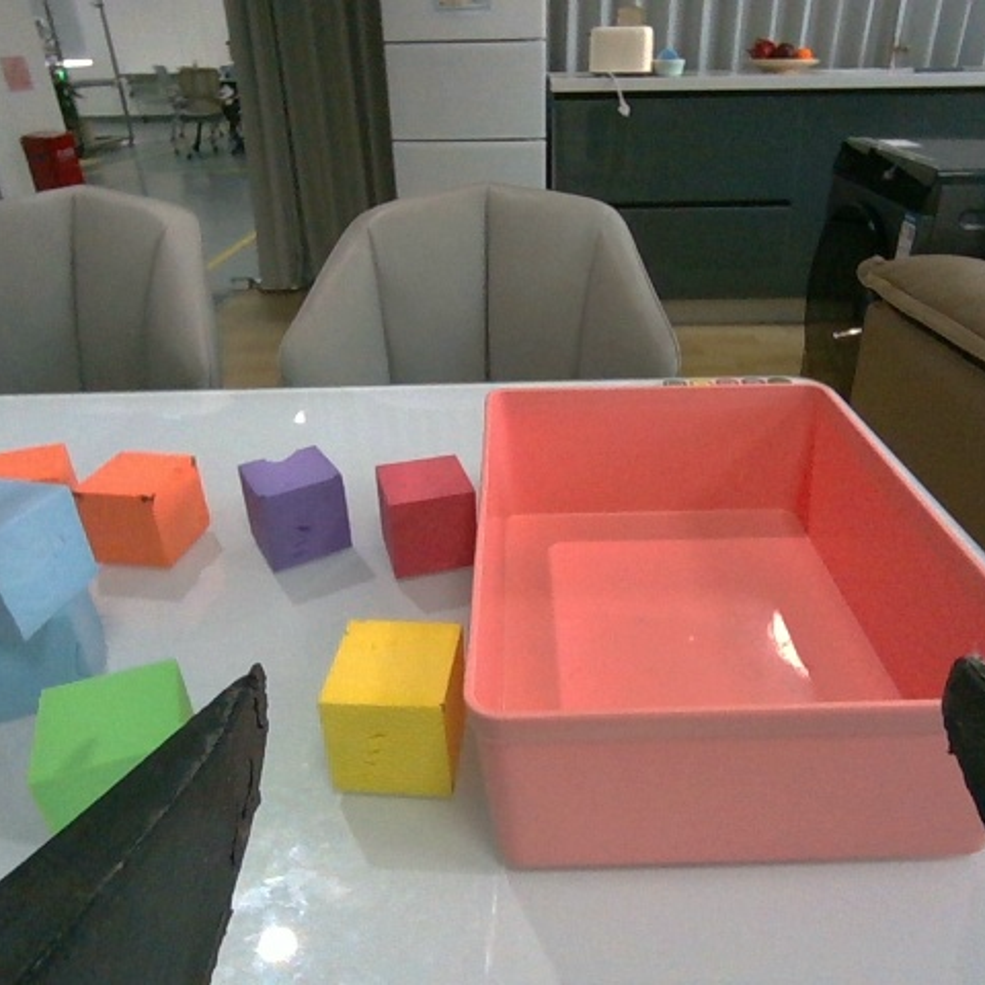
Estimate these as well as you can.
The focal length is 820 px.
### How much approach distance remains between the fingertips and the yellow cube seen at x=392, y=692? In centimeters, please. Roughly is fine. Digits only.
21

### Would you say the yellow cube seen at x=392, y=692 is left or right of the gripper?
left

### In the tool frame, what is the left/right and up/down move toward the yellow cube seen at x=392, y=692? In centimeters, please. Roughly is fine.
left: 6 / down: 20

